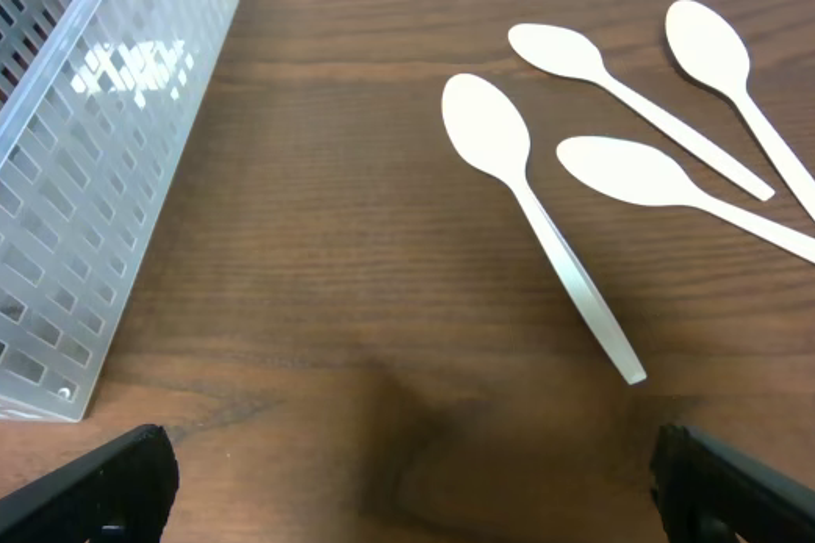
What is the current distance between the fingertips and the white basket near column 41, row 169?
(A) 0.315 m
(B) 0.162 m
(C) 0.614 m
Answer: B
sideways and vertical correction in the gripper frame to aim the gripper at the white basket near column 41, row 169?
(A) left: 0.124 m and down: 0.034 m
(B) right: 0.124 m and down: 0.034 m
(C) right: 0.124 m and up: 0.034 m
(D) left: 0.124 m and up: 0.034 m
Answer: D
